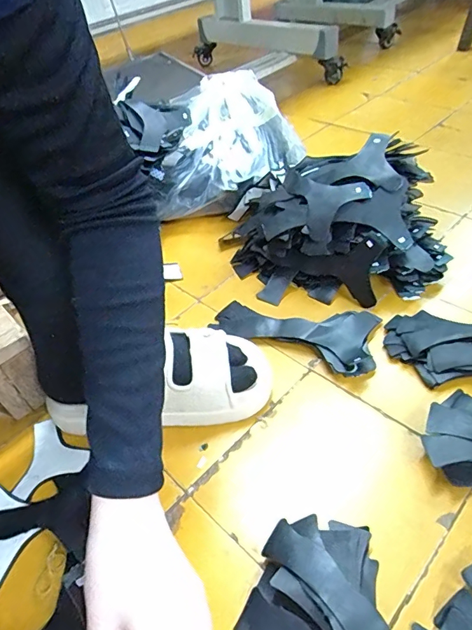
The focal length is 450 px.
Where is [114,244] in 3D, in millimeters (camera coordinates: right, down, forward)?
(-86, -50, 318)

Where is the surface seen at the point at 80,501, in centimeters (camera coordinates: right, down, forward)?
(-15.2, 18.3, 43.8)

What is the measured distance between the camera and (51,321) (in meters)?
0.36

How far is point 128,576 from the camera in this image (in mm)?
277

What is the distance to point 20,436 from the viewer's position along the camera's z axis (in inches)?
20.18

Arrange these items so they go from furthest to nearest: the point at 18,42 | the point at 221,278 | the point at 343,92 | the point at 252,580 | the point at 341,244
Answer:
1. the point at 343,92
2. the point at 221,278
3. the point at 341,244
4. the point at 252,580
5. the point at 18,42

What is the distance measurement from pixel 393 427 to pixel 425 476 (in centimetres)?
5.8

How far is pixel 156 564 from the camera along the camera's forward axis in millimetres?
293

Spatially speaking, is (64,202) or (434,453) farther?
(434,453)

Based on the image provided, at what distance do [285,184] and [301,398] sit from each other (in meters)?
0.31

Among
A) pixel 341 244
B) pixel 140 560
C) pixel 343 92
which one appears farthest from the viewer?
pixel 343 92

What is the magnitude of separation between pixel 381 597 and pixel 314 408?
18.7cm

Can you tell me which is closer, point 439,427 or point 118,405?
point 118,405

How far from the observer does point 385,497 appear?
1.378ft

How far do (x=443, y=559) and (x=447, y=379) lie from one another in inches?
7.31

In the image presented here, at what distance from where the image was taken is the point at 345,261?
583 mm

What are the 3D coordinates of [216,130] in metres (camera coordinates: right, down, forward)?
(-0.032, -0.303, 0.738)

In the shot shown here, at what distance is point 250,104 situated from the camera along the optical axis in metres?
0.75

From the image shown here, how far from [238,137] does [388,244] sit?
0.34m

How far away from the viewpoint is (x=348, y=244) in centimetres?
57.1

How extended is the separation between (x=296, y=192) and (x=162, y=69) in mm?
633

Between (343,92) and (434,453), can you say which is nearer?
(434,453)

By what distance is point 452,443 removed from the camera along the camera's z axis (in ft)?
1.36
